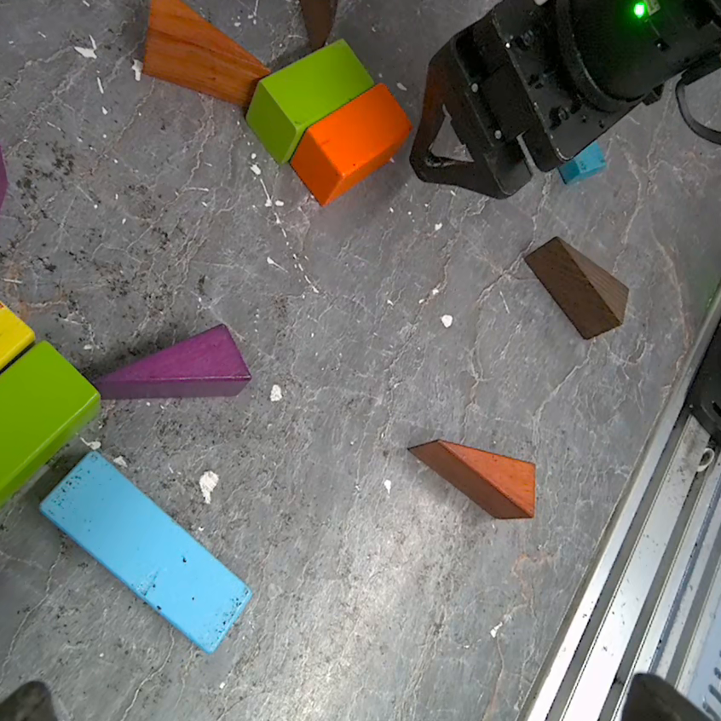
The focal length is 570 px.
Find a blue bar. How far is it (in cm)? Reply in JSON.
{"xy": [99, 508], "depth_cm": 22.2}
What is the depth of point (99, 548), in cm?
21.9
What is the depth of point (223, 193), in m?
0.289
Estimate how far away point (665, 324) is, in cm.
39.9
